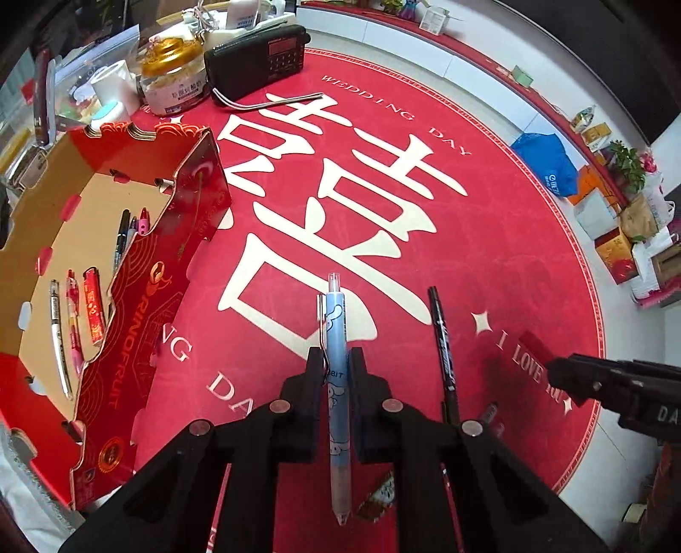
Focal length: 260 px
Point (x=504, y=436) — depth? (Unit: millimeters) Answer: 189
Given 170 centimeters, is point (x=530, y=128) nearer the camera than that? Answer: Yes
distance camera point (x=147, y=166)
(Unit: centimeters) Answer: 18.6
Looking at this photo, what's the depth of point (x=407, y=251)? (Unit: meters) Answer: 0.231
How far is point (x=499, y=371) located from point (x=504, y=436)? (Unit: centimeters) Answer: 7.0
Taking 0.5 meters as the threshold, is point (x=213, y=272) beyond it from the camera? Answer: No
